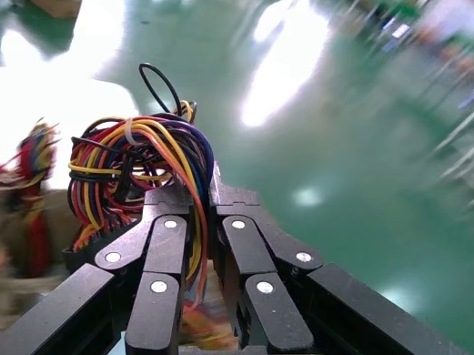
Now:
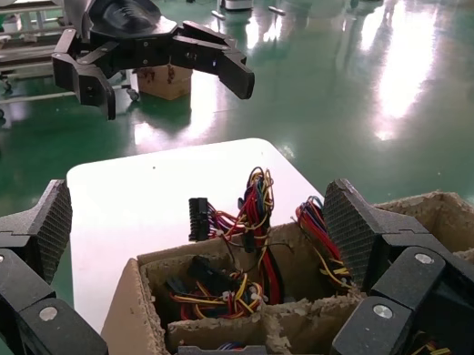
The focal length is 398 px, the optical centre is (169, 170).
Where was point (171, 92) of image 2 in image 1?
[58, 9]
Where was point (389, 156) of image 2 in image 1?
[244, 140]
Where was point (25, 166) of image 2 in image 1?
out of view
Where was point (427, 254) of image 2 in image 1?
on the gripper
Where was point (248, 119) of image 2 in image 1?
[128, 65]
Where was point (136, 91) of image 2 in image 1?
out of view
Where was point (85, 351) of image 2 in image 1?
on the gripper
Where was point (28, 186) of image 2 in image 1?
out of view
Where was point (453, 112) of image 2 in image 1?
[306, 117]
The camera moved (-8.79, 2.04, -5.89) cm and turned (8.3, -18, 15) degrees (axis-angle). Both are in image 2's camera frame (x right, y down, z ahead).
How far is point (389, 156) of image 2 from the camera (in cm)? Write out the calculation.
In image 1: (244, 140)
Lens distortion: small
Without the rotation = (244, 140) rotated by (-8.3, 18, -15) degrees = (380, 159)
Parallax in x = 380 - 389 = -9 px, too small to triangulate
Depth by eye ~ 220.1 cm
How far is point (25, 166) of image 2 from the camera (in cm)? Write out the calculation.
In image 1: out of view, so can't triangulate
Depth by eye ~ 215.7 cm
